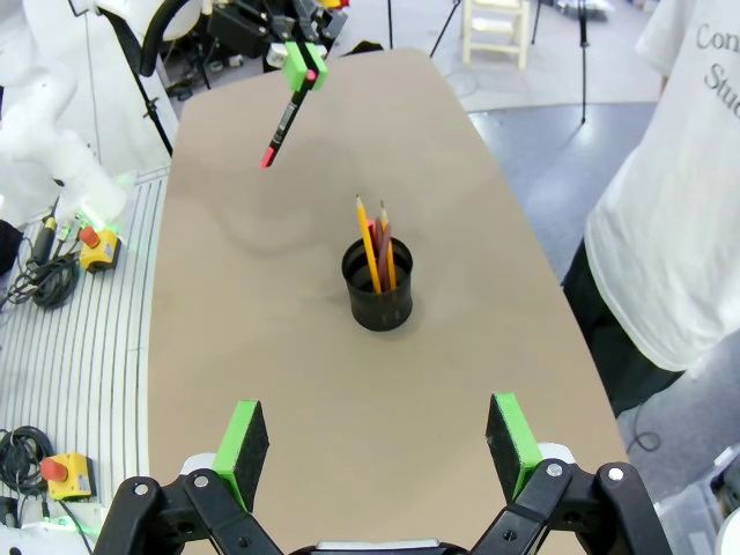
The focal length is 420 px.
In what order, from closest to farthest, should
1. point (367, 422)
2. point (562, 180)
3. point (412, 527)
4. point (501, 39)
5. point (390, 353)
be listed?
point (412, 527) → point (367, 422) → point (390, 353) → point (562, 180) → point (501, 39)

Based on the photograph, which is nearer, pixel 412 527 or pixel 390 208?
pixel 412 527

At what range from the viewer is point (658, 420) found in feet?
4.160

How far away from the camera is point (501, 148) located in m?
2.096

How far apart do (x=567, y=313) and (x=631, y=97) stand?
2766 millimetres

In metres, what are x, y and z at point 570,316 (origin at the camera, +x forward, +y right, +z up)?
(0.528, 0.273, -0.037)

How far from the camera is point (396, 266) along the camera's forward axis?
52.7cm

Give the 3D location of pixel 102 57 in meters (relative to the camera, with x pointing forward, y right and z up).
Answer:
(0.932, -0.798, 0.690)

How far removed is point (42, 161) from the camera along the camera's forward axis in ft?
2.189

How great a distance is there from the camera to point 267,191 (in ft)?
2.287

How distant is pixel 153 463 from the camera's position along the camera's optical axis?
0.470m

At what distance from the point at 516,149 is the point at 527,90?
25.30 inches

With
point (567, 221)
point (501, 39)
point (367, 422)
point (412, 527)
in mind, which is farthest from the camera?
point (501, 39)

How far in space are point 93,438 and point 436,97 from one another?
0.952 metres

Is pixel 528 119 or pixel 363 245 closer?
pixel 363 245

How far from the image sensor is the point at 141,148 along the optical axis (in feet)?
4.446

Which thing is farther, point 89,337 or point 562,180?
point 562,180

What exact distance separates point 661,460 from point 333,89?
1.608 m

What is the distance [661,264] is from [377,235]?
0.419 meters

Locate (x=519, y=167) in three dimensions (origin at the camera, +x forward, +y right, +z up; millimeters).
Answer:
(2015, 772, 628)

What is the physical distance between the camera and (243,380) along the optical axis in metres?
0.524

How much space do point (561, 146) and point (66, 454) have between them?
96.72 inches

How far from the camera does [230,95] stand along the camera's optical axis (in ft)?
2.886
